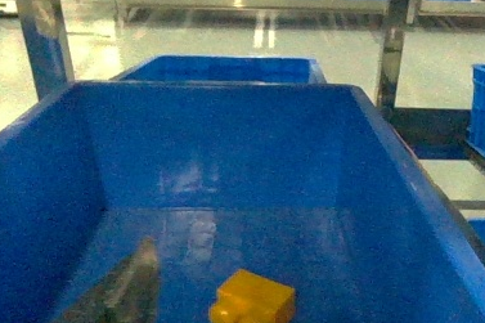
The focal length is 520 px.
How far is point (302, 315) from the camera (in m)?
0.502
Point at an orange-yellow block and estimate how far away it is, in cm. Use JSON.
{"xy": [254, 305], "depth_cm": 46.5}
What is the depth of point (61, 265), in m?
0.528
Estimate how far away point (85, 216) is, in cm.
60.3
